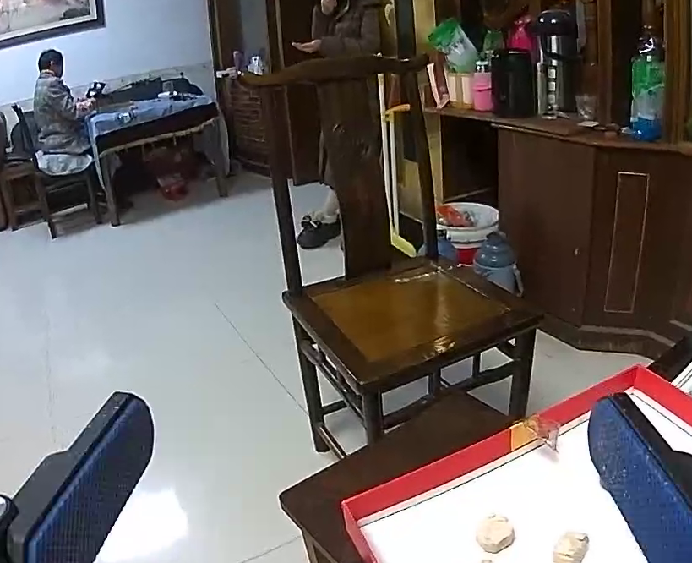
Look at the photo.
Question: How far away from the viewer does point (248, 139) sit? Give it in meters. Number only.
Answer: 4.32

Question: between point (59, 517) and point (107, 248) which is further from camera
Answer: point (107, 248)

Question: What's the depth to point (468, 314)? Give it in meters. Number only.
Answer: 1.06

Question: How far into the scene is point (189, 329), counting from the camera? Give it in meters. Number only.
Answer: 2.10

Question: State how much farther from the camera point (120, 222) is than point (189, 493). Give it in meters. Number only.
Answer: 2.18

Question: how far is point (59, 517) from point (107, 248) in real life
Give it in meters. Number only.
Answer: 3.31

